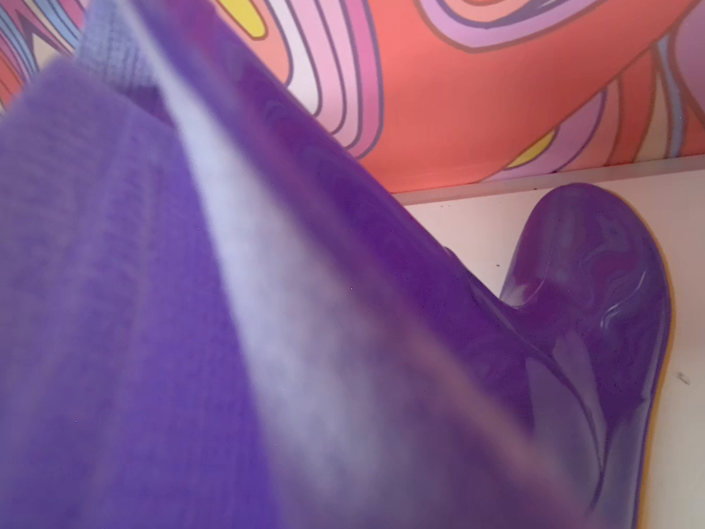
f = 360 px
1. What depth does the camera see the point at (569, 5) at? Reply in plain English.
The point at (569, 5) is at a depth of 0.220 metres.
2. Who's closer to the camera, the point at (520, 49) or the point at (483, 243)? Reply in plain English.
Of the point at (520, 49) and the point at (483, 243), the one in front from the camera's view is the point at (520, 49).
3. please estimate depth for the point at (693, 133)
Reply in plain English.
The depth of the point at (693, 133) is 0.257 metres.
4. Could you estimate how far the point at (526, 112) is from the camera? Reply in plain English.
The photo places the point at (526, 112) at a depth of 0.287 metres.
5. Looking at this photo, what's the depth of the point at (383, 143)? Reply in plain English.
As far as I can tell, the point at (383, 143) is 0.363 metres from the camera.
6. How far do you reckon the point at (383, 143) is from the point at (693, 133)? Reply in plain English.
The point at (693, 133) lies at a distance from the point at (383, 143) of about 0.261 metres.
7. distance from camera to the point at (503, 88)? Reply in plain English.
In camera coordinates, the point at (503, 88) has a depth of 0.278 metres.
